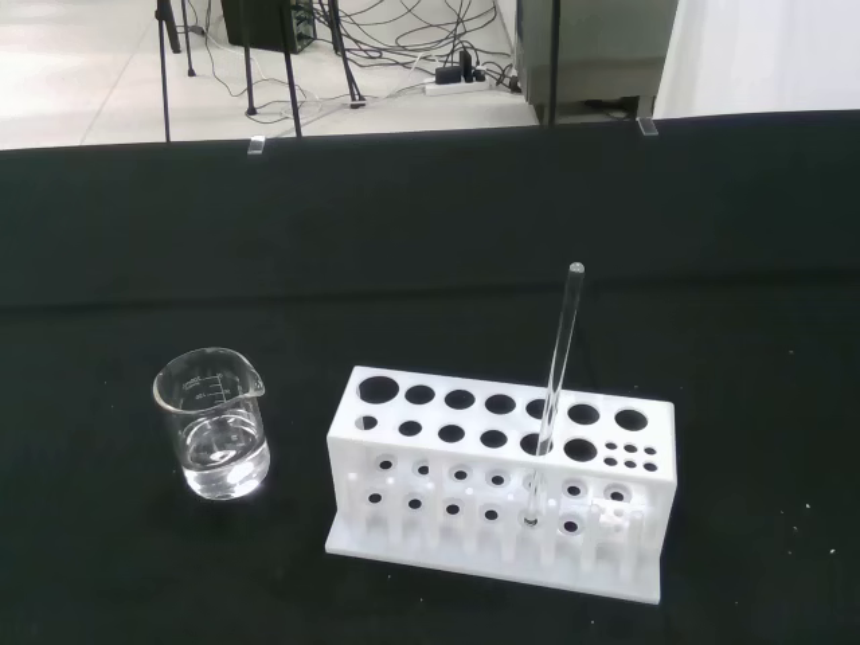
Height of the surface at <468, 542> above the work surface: 1.6 cm
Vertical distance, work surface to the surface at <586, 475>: 8.3 cm
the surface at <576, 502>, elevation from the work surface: 5.3 cm
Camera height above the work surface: 49.8 cm
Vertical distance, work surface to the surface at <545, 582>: 0.0 cm
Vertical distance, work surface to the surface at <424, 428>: 8.7 cm
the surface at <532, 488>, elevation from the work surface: 6.5 cm
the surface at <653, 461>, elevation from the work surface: 8.8 cm
